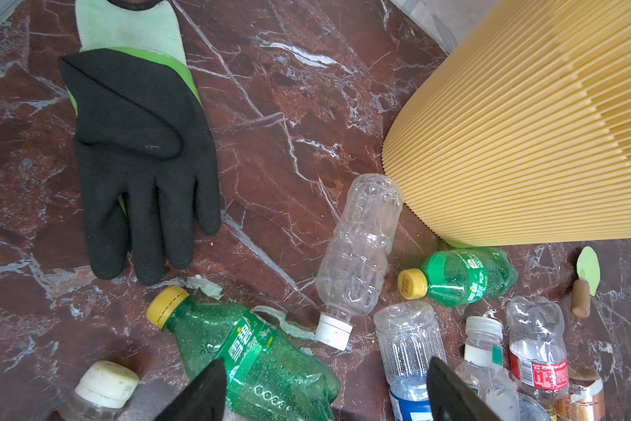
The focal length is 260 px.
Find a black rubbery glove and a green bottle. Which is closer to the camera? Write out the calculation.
Black rubbery glove: at (145, 150), depth ≈ 21.3 cm
Green bottle: at (282, 386), depth ≈ 18.9 cm
Depths: 18.9 < 21.3
Closer: green bottle
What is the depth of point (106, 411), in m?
0.169
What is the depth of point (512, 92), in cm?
18.9
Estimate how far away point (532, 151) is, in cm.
19.8
